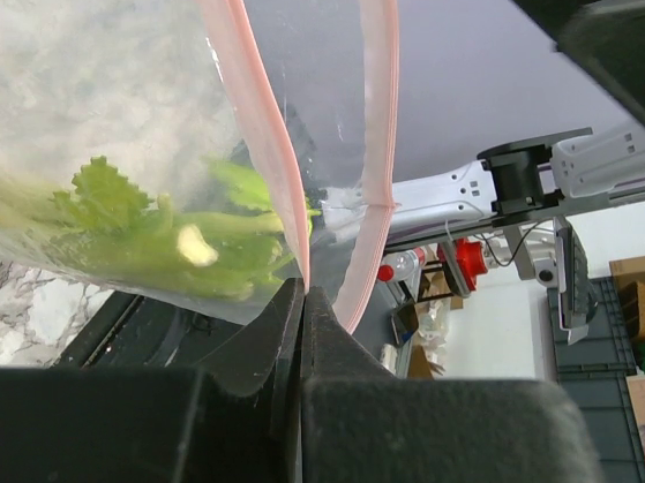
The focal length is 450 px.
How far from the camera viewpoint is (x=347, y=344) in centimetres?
9.3

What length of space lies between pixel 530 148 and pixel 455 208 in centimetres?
10.5

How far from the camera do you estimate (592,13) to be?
0.13m

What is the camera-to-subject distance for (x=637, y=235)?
237.2 centimetres

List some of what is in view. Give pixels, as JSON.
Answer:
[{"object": "zipper", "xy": [259, 130]}, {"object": "celery", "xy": [157, 238]}]

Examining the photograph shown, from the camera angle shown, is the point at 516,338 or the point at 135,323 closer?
the point at 135,323

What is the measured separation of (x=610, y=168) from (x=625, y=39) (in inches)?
12.62

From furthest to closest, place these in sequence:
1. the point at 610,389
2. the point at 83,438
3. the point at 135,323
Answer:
the point at 610,389
the point at 135,323
the point at 83,438

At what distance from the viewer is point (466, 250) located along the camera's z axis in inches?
54.35

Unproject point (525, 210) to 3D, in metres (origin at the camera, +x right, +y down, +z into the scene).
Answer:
(0.220, -0.034, 0.487)

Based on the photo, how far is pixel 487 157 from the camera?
1.624 feet

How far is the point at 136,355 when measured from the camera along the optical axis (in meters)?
0.43

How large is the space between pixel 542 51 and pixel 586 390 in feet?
6.36

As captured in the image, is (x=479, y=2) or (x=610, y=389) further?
(x=610, y=389)

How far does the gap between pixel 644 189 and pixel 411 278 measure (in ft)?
1.86

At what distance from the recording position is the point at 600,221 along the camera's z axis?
2559 mm

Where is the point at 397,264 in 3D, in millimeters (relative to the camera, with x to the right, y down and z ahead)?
(157, 48, 951)

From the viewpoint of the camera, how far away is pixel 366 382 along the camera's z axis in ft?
0.11
